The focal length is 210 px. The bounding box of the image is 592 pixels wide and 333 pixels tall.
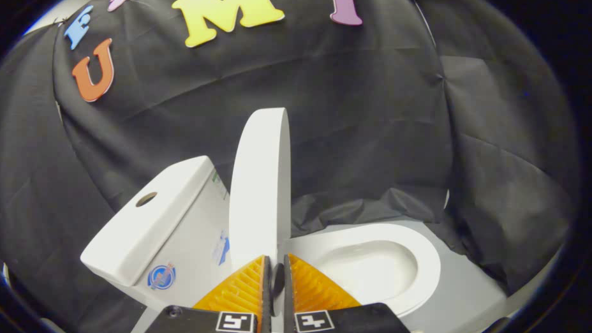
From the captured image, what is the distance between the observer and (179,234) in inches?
10.87

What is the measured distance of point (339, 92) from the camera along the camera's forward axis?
85.7cm

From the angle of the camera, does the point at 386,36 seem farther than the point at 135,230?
Yes

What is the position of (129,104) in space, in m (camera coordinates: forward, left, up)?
(0.683, 0.773, 0.356)

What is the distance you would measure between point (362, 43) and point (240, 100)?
624 millimetres

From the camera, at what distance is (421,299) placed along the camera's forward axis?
310 mm

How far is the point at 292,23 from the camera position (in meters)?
0.634

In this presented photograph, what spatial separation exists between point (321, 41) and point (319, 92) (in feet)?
0.905

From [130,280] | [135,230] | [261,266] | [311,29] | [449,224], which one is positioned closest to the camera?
[261,266]

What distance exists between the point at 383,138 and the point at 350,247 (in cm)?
72.2

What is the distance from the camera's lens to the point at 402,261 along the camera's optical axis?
1.555 feet

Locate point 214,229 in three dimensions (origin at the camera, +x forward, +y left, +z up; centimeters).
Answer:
(39.1, 17.0, -15.4)

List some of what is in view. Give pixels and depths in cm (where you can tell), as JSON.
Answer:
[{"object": "white toilet seat", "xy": [428, 268], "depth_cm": 37.8}, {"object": "small round blue sticker", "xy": [161, 276], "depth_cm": 20.0}, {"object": "open bowl", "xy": [367, 268], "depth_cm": 51.1}, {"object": "toilet lid", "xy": [260, 185]}, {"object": "white toilet tank", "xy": [150, 229], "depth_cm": 21.5}, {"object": "black cloth wall", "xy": [29, 185]}]

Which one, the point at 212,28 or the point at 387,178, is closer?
the point at 212,28

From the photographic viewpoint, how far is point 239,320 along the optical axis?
56 millimetres

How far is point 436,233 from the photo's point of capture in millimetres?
975

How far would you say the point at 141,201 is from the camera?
31.2cm

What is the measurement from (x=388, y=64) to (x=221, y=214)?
966 millimetres
